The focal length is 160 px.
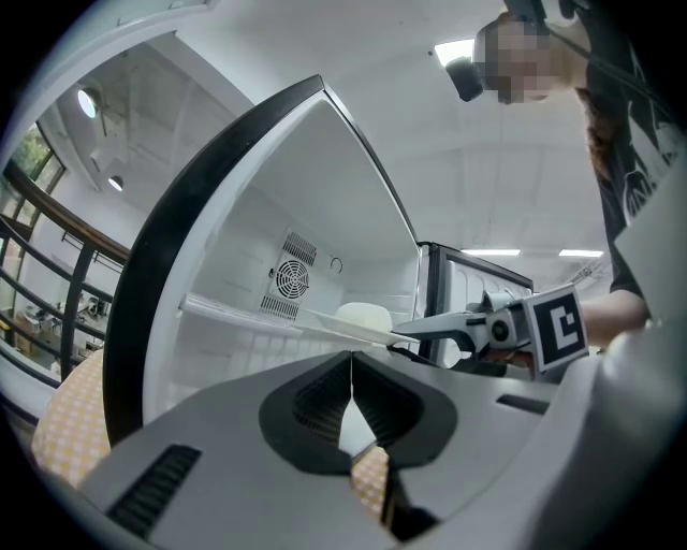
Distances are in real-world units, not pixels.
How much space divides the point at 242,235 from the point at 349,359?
0.270 meters

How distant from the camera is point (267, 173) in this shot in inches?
9.17

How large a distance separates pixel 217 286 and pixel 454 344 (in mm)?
474

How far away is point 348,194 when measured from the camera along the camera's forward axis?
0.259 metres

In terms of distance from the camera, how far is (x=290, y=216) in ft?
1.088

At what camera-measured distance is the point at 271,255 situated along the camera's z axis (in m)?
0.300

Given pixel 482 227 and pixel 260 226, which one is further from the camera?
pixel 482 227

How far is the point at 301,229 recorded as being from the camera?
355 millimetres

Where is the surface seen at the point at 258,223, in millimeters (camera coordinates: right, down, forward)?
(-165, -95, 276)

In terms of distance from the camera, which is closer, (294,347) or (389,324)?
(389,324)

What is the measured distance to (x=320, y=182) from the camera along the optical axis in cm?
24.2

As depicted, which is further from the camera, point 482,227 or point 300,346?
point 482,227

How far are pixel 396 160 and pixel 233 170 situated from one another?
303.5cm

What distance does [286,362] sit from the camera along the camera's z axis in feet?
1.043

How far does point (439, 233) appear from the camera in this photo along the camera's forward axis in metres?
3.498

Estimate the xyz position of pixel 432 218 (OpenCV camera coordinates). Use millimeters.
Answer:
(1878, -1217, 3203)

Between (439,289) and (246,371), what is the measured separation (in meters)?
0.424

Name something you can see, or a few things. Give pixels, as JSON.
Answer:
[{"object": "plate", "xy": [359, 328]}]
